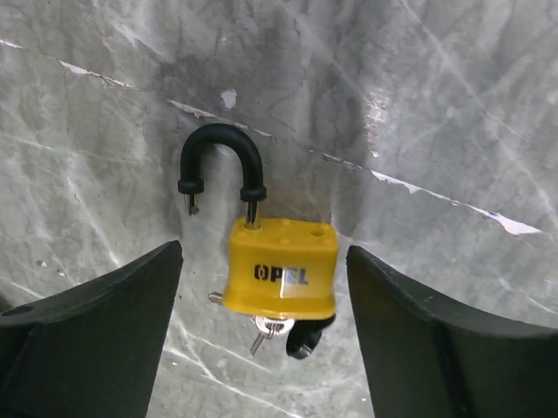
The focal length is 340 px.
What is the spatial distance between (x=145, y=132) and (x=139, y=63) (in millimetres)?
26

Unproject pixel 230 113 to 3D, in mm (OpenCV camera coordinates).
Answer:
(-18, -37, 131)

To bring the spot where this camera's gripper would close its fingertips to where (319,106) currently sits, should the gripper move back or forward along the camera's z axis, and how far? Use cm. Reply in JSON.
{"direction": "back", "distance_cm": 2.0}

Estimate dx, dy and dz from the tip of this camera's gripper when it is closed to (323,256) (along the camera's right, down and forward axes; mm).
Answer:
(24, 0, -15)

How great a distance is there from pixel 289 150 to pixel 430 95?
5.6 centimetres

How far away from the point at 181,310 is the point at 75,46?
0.132m

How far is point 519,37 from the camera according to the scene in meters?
0.116

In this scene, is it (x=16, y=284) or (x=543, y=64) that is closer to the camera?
(x=543, y=64)

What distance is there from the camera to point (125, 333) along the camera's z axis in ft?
0.318

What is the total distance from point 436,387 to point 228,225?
0.354 feet

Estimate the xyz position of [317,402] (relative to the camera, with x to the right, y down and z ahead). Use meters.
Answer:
(0.027, 0.130, 0.229)

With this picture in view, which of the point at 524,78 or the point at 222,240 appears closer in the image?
the point at 524,78

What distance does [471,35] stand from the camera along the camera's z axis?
4.57 inches

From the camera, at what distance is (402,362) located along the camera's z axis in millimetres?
85

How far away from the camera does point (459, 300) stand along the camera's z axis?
179 millimetres

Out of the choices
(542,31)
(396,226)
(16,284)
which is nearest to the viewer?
(542,31)

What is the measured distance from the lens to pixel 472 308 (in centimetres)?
8.3

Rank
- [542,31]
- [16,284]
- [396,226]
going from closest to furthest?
1. [542,31]
2. [396,226]
3. [16,284]

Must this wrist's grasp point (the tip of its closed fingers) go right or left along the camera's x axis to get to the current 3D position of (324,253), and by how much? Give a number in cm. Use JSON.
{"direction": "right", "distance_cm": 2.4}

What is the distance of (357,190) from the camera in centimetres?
14.7

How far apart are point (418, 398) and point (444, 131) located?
9.9cm

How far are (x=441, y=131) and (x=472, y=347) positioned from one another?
0.330 feet

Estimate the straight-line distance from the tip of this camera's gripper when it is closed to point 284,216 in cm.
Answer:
1.8

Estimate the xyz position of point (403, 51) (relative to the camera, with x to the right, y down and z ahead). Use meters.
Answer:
(0.044, -0.056, 0.119)

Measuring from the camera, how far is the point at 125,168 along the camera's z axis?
14.3 centimetres

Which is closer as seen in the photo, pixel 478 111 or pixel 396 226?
pixel 478 111

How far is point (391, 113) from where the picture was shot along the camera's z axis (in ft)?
0.427
